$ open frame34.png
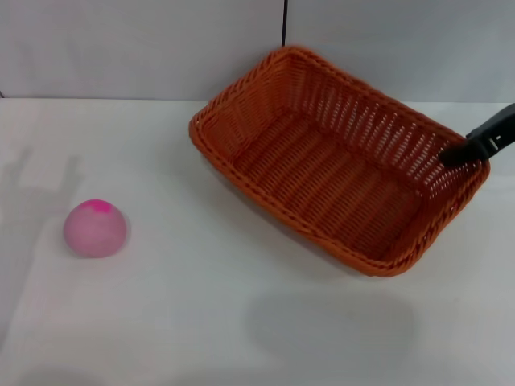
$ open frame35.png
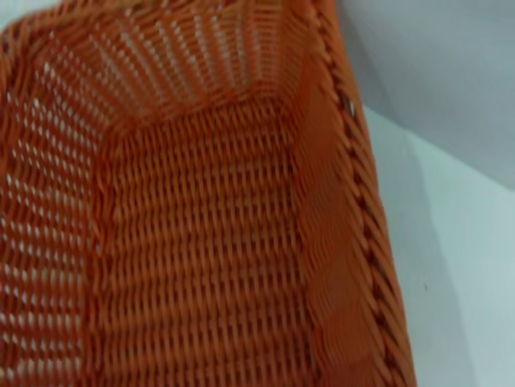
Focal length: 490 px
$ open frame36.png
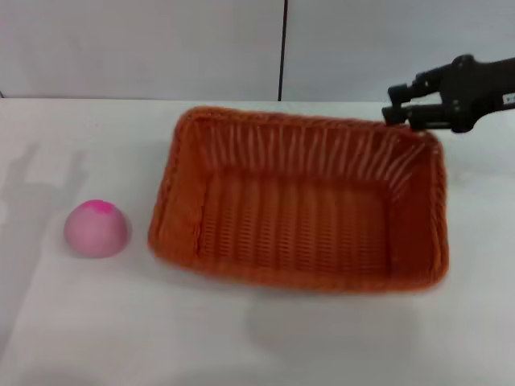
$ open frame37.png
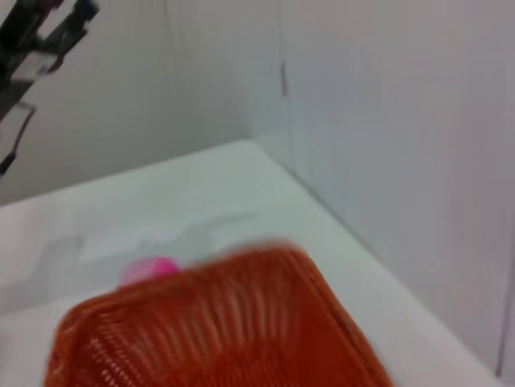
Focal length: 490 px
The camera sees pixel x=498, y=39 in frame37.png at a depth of 30.8 centimetres.
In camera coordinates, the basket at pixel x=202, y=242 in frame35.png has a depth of 28.5 centimetres.
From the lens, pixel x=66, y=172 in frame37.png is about 109.0 centimetres away.
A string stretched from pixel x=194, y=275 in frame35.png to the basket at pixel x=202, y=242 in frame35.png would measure 1.9 centimetres.
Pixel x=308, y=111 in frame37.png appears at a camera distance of 63.6 centimetres.
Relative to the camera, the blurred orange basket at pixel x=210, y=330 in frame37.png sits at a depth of 47.2 centimetres.
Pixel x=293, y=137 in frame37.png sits 71.8 centimetres from the camera.
